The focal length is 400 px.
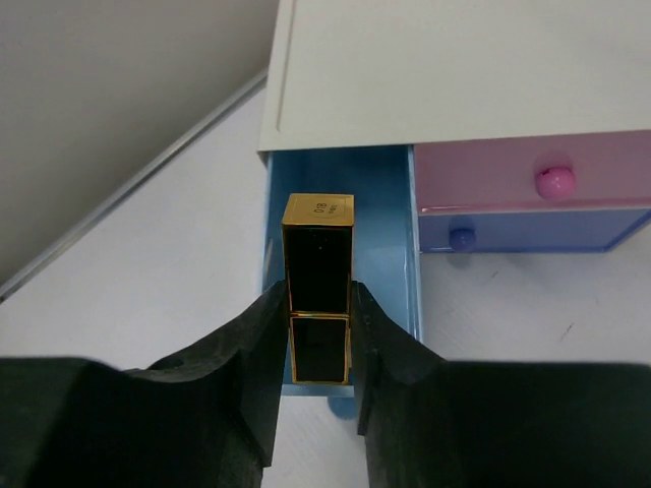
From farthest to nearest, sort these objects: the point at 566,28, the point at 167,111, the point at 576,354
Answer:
the point at 167,111 > the point at 576,354 > the point at 566,28

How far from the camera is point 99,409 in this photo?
3.5 cm

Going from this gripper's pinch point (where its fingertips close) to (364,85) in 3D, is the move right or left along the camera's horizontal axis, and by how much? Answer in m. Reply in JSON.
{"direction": "right", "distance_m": 0.022}

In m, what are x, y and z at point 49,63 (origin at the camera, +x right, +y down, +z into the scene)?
(-0.241, -0.150, 0.333)

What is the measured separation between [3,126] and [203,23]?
204 millimetres

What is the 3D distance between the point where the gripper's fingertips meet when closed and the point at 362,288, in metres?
0.020

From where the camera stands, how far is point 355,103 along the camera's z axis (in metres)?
0.203

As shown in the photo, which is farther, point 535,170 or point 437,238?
point 437,238

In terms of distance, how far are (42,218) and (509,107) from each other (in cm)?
45.1

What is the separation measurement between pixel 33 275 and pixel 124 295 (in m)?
0.123

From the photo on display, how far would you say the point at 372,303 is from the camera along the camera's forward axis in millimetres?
119

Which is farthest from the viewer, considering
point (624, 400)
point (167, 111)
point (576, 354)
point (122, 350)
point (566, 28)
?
point (167, 111)

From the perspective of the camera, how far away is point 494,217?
0.262 meters

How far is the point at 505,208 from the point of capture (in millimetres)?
245

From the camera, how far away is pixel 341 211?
0.134 metres

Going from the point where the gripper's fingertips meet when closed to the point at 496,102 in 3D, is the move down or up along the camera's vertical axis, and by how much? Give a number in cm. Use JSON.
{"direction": "up", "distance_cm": 8.6}

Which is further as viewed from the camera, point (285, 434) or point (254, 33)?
point (254, 33)

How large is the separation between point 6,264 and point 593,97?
20.86 inches

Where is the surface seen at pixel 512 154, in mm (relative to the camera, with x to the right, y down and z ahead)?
(87, -43, 194)

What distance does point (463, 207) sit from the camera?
0.250 m

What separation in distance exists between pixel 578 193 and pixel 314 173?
157mm

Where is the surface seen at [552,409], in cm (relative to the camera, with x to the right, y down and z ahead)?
(1.7, 1.3, 3.1)

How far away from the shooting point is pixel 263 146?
19.9 cm

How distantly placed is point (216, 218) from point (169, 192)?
0.065m

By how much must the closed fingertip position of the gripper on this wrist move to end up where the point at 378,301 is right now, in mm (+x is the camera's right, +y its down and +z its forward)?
(31, 16, 81)

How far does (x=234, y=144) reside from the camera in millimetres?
412
